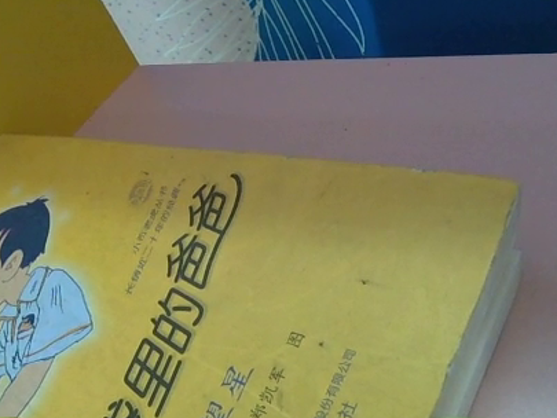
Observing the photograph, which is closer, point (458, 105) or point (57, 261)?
point (57, 261)

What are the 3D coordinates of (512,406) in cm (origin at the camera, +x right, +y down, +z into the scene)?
(4.6, 3.9, 10.8)

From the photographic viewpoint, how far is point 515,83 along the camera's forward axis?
0.570 feet

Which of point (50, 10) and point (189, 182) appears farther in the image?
point (50, 10)

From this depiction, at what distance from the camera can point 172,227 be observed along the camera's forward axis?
14.3 cm

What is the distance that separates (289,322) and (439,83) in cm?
11.1

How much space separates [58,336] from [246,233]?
0.188 ft

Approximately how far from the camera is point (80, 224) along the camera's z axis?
0.161 metres

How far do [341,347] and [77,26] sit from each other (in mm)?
214

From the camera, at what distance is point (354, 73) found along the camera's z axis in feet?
0.688

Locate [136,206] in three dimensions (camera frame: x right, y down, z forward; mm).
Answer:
(-41, -1, 155)

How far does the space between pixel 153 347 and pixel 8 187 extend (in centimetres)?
10.9

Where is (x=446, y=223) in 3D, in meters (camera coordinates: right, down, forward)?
(0.033, 0.003, 0.111)

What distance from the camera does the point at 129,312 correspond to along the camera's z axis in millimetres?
130

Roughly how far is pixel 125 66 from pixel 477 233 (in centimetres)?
22.2

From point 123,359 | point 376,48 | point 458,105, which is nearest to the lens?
point 123,359

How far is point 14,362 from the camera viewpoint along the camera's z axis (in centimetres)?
13.6

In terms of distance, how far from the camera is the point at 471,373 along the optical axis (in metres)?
0.108

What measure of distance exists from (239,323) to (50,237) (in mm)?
82

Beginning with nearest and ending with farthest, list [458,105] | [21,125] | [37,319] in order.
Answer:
[37,319]
[458,105]
[21,125]

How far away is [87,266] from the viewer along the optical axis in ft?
0.487

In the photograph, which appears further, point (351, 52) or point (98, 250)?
point (351, 52)

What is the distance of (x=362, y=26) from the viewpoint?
400 mm
